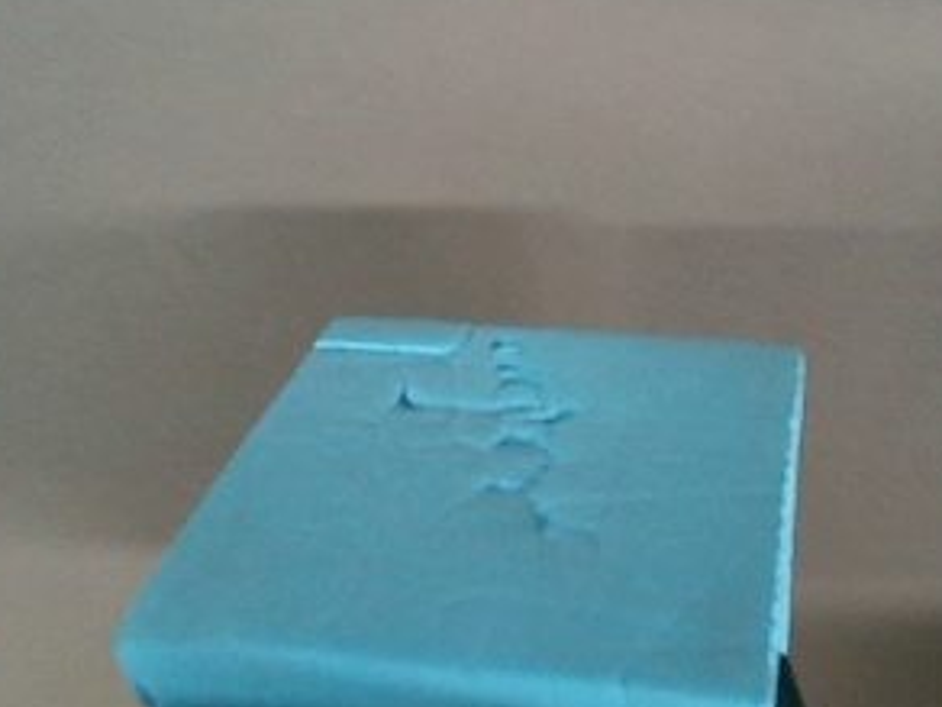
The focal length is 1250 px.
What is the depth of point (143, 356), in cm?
22.9
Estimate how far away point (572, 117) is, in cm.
21.3
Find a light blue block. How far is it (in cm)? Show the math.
Location: (462, 634)
Edge pixels: (119, 657), (773, 702)
Size in pixels = √((773 − 119)² + (702 − 657)²) = 656 px
Actual size ≈ 6.0 cm
Distance from the camera = focal length × actual size ÷ size in pixels = 1250 × 6.0 ÷ 656 = 11.4 cm
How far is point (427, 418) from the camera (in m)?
0.14
